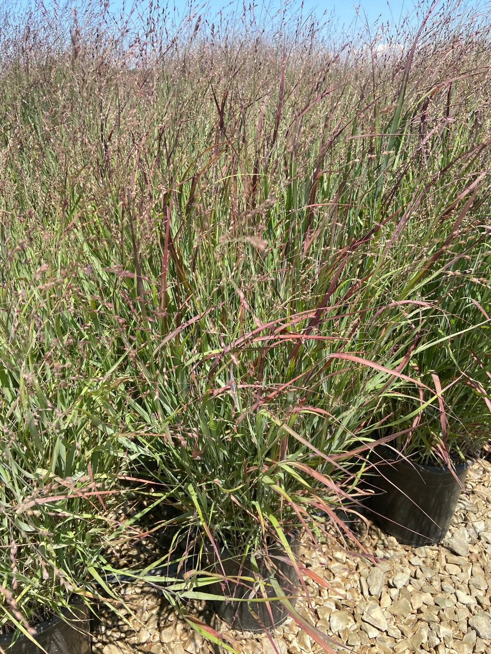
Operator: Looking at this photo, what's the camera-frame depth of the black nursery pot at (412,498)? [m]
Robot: 1.91 m.
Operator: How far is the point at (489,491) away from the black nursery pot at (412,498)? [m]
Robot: 0.36 m.
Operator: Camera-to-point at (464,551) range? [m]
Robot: 1.92 m.
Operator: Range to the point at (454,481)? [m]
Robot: 1.88 m.
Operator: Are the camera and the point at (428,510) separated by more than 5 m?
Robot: No.
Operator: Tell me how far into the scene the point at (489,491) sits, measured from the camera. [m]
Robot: 2.13 m.
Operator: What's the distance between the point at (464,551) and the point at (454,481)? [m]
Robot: 0.21 m.
